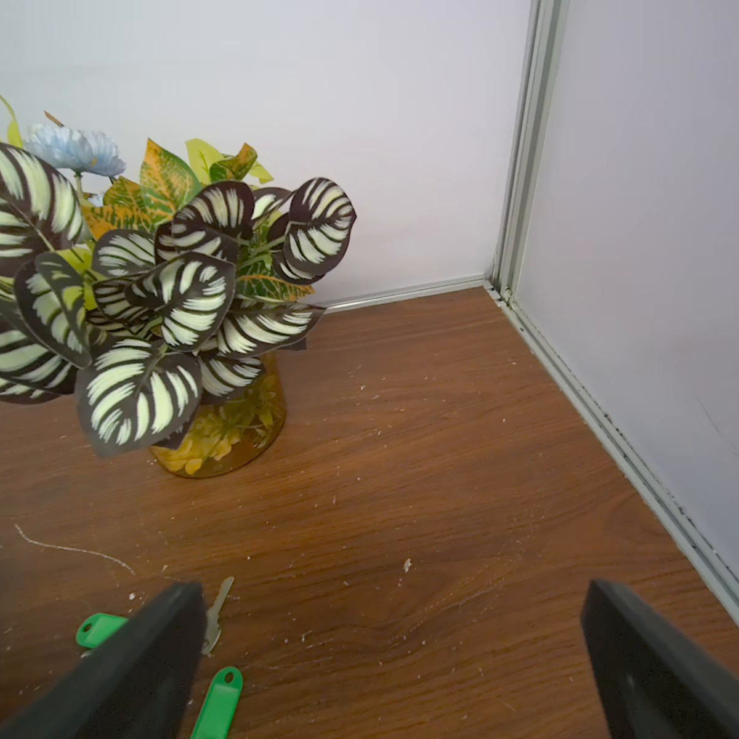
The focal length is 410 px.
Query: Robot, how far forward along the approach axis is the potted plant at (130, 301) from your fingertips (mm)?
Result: 146 mm.
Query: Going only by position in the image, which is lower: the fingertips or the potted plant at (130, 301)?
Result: The fingertips.
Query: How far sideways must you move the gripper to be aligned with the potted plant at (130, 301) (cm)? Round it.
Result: Left by 13 cm.
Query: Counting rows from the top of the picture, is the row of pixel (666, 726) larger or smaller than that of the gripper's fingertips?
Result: Larger.
